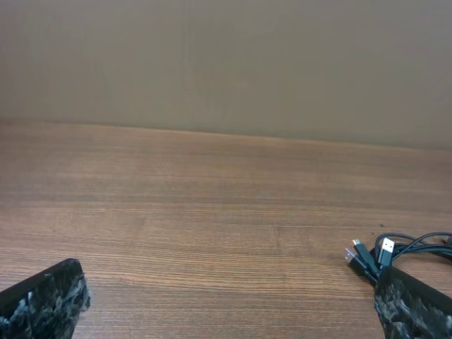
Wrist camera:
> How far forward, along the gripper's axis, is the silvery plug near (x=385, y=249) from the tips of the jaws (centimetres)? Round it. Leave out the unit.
18
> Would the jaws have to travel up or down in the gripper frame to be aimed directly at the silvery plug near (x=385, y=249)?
down
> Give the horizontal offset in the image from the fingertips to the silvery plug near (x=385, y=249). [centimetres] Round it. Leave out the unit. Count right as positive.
16
